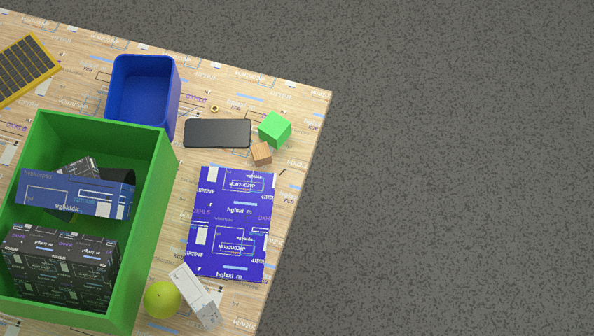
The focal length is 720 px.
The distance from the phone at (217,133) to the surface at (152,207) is 0.8 ft.
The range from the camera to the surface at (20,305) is 4.3 ft.
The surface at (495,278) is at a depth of 6.9 ft.
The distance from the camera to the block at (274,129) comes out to 5.0 ft.
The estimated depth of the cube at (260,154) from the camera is 5.0 ft.
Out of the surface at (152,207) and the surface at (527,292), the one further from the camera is the surface at (527,292).
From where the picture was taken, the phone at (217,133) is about 5.2 ft away.
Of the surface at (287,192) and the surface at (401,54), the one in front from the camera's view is the surface at (287,192).
